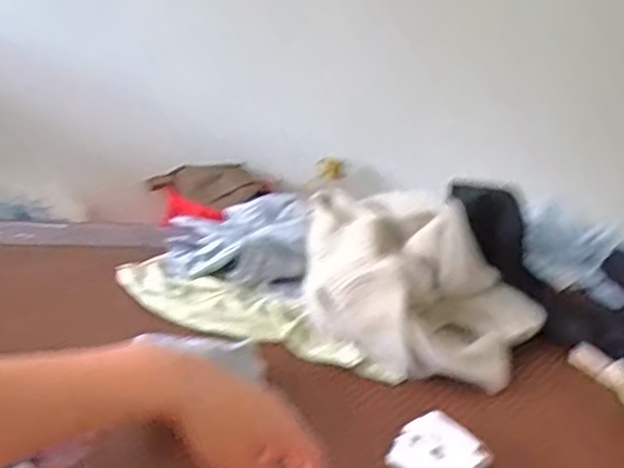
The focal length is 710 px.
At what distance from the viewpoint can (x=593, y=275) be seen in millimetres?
1224

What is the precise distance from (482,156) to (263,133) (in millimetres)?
571

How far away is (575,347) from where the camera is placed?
1.04 m

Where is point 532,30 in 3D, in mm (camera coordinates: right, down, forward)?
(462, -425, 1577)

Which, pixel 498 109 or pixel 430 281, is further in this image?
pixel 498 109

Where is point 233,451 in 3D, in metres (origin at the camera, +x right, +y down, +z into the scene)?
(-0.047, 0.130, 0.414)

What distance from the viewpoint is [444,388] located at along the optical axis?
955 mm

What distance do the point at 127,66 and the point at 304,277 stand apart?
63.1cm

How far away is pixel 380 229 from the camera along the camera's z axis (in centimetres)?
103.5

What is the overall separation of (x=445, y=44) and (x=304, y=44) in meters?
0.31

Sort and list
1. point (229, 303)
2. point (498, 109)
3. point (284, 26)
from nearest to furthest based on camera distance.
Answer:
point (229, 303)
point (284, 26)
point (498, 109)

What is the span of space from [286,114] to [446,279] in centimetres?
89.1

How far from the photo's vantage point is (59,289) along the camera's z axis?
121.4 cm

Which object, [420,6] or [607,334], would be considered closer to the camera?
[607,334]

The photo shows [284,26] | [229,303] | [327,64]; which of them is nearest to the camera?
[229,303]

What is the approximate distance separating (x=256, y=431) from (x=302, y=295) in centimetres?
61.8

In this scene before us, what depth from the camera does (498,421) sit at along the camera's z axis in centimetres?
93.6

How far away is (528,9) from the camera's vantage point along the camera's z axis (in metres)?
1.50

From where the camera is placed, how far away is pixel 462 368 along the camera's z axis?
957 millimetres

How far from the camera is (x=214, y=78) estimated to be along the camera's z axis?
5.127 feet

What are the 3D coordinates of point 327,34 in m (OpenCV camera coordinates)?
(0.030, -0.403, 1.492)

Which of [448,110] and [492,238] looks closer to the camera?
[492,238]

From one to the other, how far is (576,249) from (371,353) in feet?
1.68
